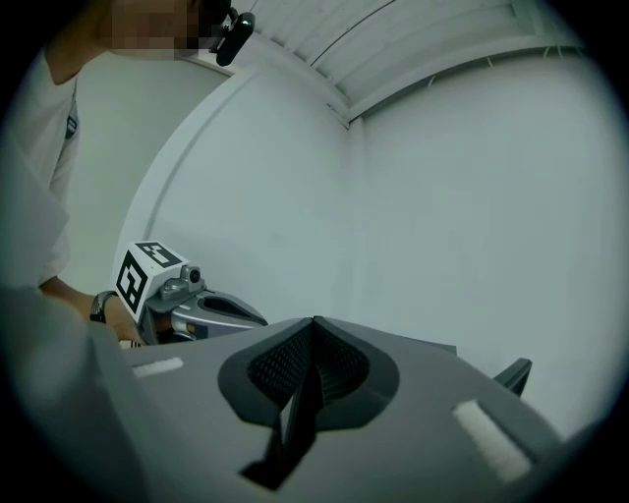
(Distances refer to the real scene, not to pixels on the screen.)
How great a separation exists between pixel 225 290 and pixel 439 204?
3.035 ft

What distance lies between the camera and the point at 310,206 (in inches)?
29.69

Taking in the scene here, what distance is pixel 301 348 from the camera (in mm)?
87

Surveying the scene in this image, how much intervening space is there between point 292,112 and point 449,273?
3.784 feet

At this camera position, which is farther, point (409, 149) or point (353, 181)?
point (353, 181)

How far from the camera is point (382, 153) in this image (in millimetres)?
785

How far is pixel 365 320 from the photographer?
0.628 metres

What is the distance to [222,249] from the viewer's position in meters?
0.505

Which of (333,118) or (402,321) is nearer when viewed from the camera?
(402,321)

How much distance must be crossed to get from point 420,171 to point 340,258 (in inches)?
24.57

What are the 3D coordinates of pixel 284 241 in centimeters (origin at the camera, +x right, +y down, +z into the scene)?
(-14.2, -3.2, 66.1)

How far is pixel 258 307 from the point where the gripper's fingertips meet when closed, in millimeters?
556

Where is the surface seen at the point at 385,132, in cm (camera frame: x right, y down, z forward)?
(47.5, -79.0, 79.9)

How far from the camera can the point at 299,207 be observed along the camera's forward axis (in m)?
0.717

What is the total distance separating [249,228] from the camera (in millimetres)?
570

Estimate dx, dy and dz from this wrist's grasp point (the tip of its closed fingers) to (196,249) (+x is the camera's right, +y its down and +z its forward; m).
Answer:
(-0.422, -0.050, 0.341)

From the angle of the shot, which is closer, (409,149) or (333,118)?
(409,149)

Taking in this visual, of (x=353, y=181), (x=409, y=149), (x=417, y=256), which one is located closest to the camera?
(x=417, y=256)

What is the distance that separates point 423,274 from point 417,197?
1.146 ft

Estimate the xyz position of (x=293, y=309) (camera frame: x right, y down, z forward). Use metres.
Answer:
(-0.106, 0.292, 0.666)

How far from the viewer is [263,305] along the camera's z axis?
1.920 ft

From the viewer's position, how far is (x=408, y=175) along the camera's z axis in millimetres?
639

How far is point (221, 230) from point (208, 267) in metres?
0.147

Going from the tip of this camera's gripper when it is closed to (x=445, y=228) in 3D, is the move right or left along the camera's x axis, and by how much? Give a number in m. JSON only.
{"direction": "right", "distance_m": 0.514}

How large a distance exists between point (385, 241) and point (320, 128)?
0.853 m

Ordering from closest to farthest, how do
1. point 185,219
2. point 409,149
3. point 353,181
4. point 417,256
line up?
point 185,219, point 417,256, point 409,149, point 353,181

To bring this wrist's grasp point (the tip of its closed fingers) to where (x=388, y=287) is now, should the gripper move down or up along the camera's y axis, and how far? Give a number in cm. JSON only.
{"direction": "down", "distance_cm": 11.7}
